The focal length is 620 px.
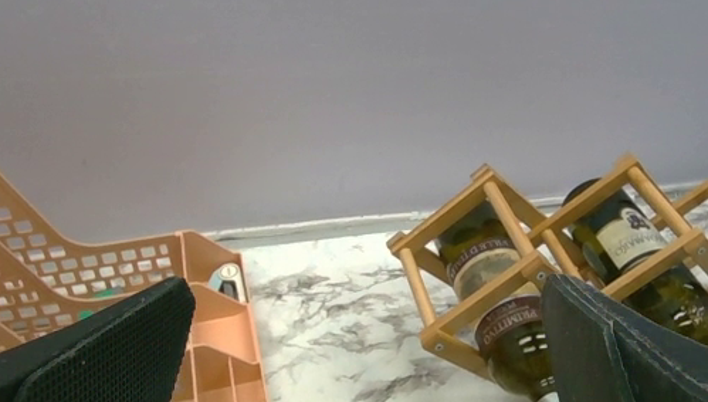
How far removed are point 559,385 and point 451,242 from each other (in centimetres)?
46.3

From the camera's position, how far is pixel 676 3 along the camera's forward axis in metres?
0.738

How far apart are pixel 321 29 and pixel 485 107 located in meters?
0.242

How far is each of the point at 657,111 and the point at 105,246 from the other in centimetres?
74.3

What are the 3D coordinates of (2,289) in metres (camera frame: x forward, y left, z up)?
(0.585, 0.324, -0.082)

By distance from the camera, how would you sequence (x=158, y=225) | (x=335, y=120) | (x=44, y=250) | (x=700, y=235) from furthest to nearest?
(x=158, y=225) > (x=335, y=120) > (x=44, y=250) > (x=700, y=235)

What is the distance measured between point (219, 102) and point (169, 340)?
23.81 inches

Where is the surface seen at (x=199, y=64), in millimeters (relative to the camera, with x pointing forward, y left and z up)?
(679, 166, 147)

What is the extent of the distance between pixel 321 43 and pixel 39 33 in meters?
0.281

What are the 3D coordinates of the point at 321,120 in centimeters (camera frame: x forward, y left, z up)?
(75.4, 3.8, 9.8)

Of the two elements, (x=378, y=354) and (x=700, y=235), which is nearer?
(x=700, y=235)

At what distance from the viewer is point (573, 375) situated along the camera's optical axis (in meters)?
0.124

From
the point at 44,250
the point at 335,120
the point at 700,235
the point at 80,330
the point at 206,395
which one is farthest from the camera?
the point at 335,120

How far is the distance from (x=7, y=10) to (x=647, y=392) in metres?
0.674

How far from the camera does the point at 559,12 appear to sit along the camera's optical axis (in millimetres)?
715

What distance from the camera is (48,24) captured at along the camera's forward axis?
624 millimetres

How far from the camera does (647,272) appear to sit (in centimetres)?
51.7

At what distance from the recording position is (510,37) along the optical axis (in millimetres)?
727

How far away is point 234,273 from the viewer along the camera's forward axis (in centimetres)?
73.7

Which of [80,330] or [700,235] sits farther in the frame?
[700,235]

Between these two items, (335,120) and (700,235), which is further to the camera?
(335,120)

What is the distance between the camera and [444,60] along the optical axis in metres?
0.730

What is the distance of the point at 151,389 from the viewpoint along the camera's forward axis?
0.412 feet
